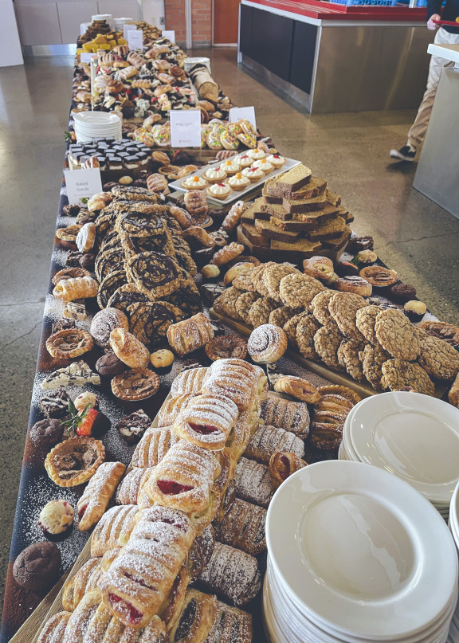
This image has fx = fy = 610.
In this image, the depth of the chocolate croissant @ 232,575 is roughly sixty-three centimetres.
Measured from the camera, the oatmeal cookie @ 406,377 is eighty-five centimetres away.
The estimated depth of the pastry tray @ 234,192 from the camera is one hundred fifty-one centimetres.
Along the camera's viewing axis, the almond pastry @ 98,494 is seventy-two centimetres out.
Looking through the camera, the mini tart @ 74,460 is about seventy-nine centimetres away.
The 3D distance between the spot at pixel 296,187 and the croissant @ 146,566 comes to eighty-two centimetres.
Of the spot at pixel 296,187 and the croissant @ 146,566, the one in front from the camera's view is the croissant @ 146,566.
